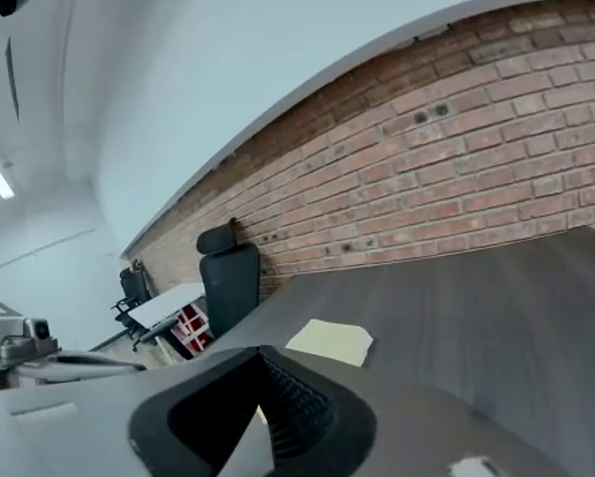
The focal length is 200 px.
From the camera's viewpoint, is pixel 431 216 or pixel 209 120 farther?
pixel 209 120

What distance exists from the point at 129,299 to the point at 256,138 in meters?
3.192

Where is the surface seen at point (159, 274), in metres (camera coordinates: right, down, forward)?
(-1.698, 0.442, 2.144)

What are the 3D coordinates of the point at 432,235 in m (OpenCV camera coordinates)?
(0.460, -0.014, 0.650)

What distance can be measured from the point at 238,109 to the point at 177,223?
3.817 feet

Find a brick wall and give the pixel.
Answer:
[506, 124]

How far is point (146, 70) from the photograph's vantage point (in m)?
0.871

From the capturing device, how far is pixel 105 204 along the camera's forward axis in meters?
2.259

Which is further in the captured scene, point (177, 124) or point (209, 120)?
point (177, 124)

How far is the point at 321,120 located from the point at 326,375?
809 millimetres

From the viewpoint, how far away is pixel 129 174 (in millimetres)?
1422

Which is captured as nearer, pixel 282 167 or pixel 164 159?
pixel 282 167

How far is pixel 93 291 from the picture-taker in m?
2.398

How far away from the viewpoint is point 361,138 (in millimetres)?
667

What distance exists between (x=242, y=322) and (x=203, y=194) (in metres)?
0.870

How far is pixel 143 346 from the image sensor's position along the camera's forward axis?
2106mm

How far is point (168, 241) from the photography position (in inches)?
66.61

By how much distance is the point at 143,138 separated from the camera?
3.666ft
